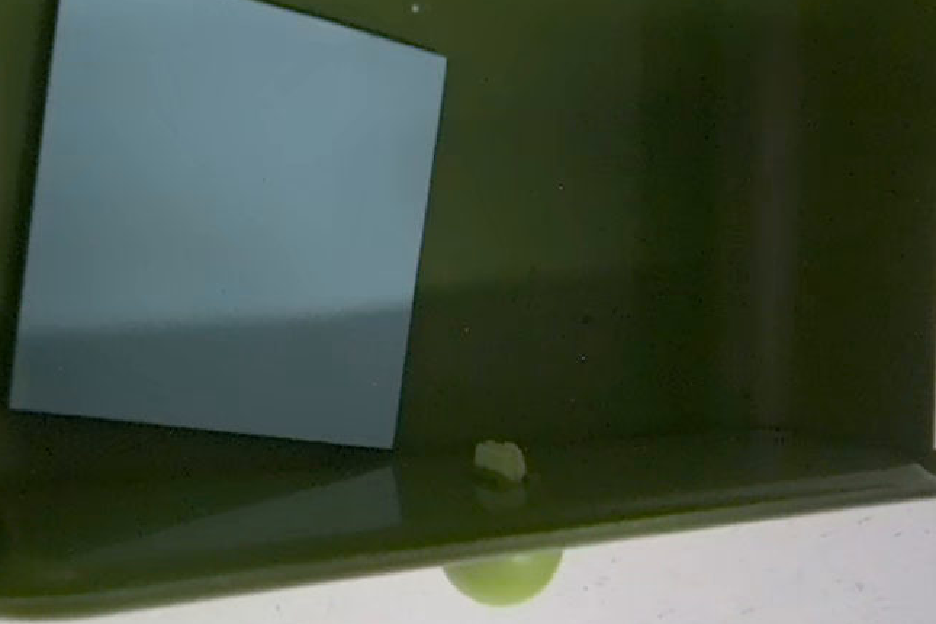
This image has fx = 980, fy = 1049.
[request] Tell me how far into the scene the light blue sticky note sits, measured from the camera. Use a full sentence.
[reply] The camera is separated from the light blue sticky note by 184 mm.
[request] Edge to edge, how wide is the light blue sticky note? Use a full sentence.
[reply] The physical width of the light blue sticky note comes out to 76 mm.
